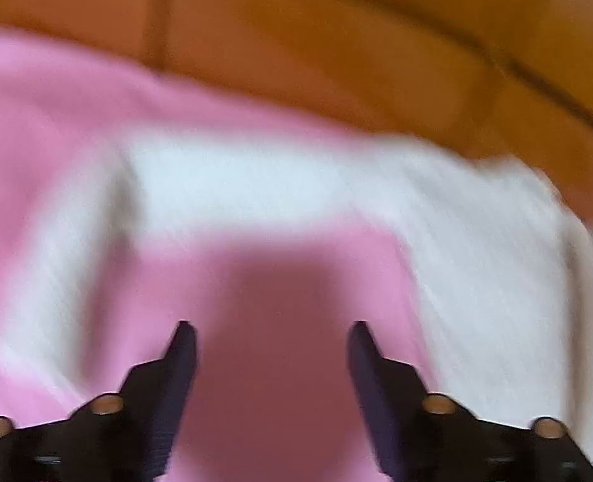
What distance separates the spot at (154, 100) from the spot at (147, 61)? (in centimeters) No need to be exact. About 11cm apart.
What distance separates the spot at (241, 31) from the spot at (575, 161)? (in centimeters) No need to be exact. About 53cm apart.
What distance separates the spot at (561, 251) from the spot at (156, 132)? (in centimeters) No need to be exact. About 46cm apart.
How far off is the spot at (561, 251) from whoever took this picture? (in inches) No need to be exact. Estimated at 15in.
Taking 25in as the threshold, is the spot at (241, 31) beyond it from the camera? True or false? false
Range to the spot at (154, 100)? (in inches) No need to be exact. The depth is 14in.
